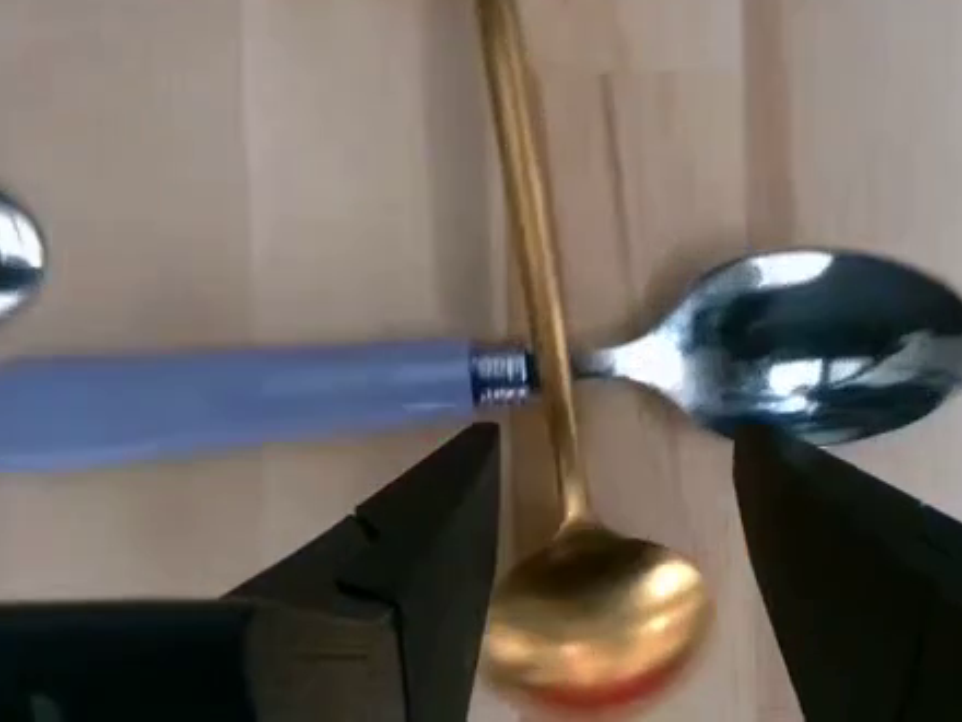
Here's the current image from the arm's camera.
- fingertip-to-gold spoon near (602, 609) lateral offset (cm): left by 0.3
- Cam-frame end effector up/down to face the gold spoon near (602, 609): down
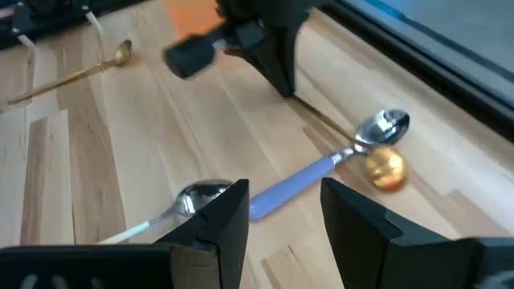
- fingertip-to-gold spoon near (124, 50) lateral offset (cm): left by 20.0
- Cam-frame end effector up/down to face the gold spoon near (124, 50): up
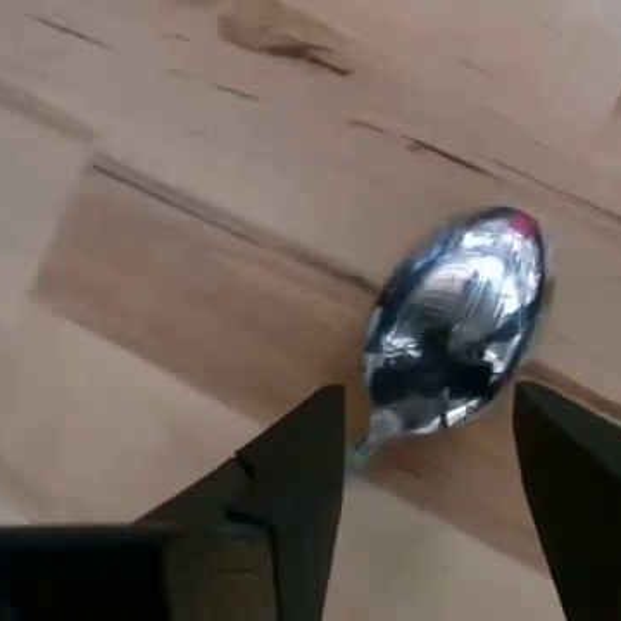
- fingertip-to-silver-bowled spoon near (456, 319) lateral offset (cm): right by 0.7
